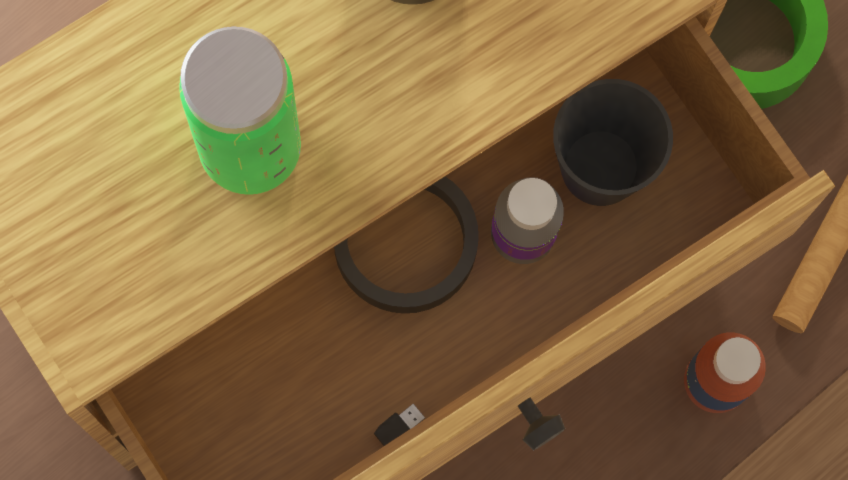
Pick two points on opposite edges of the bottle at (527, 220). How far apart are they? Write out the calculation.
True size ~ 4.1 cm
Edge pixels: (495, 210), (558, 231)
Size in the image = sqrt((558 - 495)**2 + (231 - 210)**2) = 66 px
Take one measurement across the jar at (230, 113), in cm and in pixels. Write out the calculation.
True size ~ 5.8 cm
Edge pixels: (189, 125), (294, 95)
Size in the image = sqrt((294 - 189)**2 + (125 - 95)**2) = 109 px
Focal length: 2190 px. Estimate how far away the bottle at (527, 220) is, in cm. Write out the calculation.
Depth = focal length * true size / size in the image = 2190 * 4.1 / 66 = 136.0 cm
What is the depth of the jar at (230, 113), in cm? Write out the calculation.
Depth = focal length * true size / size in the image = 2190 * 5.8 / 109 = 116.5 cm
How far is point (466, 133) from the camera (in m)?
1.297
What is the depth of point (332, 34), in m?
1.308
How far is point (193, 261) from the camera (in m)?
1.278
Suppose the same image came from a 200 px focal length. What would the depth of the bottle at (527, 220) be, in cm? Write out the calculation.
Depth = focal length * true size / size in the image = 200 * 4.1 / 66 = 12.4 cm
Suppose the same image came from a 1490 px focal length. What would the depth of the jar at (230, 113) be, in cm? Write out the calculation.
Depth = focal length * true size / size in the image = 1490 * 5.8 / 109 = 79.3 cm
